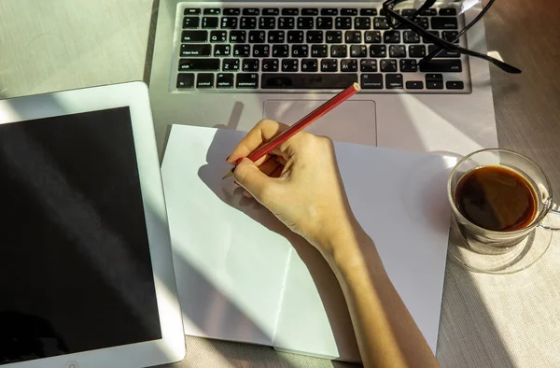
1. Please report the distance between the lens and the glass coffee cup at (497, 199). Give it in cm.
70.3cm
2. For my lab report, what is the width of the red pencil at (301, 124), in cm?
0.7cm
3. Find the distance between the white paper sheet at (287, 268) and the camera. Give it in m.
0.710m
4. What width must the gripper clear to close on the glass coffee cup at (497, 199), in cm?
9.1cm
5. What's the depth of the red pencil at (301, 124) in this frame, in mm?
684mm
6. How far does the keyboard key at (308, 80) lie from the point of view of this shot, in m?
0.777m
